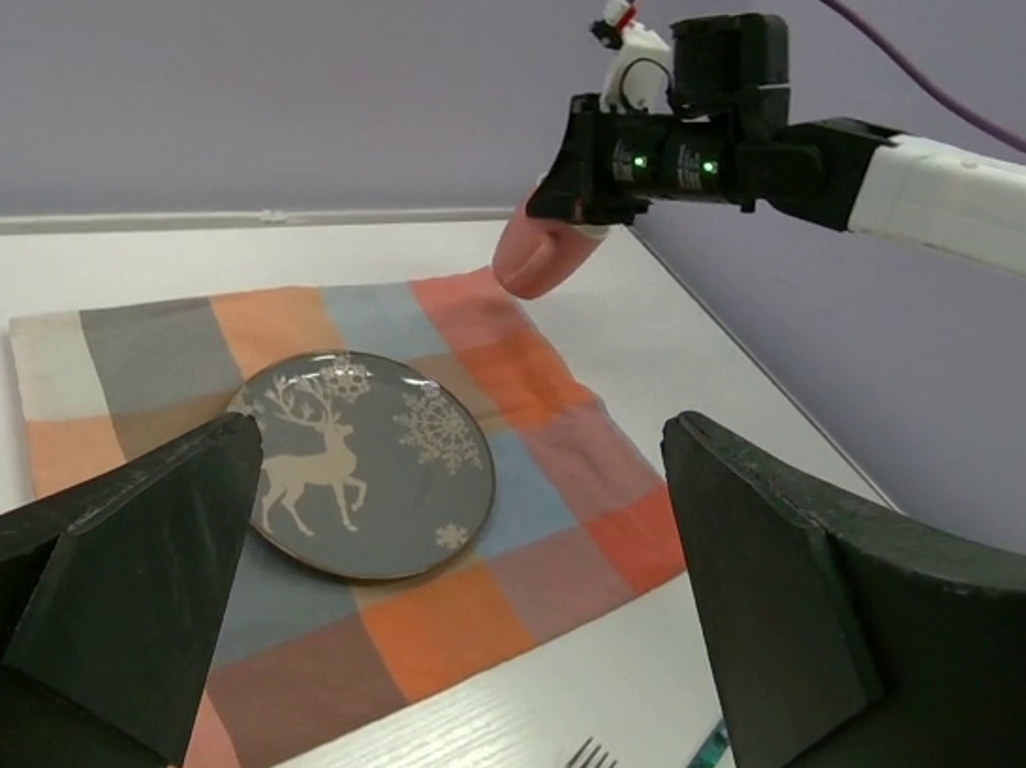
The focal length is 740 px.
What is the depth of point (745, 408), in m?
0.82
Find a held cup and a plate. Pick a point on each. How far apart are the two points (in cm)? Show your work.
Held cup: pixel (544, 248), depth ~ 63.7 cm
Plate: pixel (356, 462), depth ~ 56.7 cm
Difference in the image plane ~ 22.9 cm
Depth difference = 63.7 - 56.7 = 7.0 cm
Distance = sqrt(difference in the image plane**2 + depth difference**2) = sqrt(22.9**2 + 7.0**2) = 23.9 cm
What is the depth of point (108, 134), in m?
0.64
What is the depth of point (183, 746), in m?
0.11
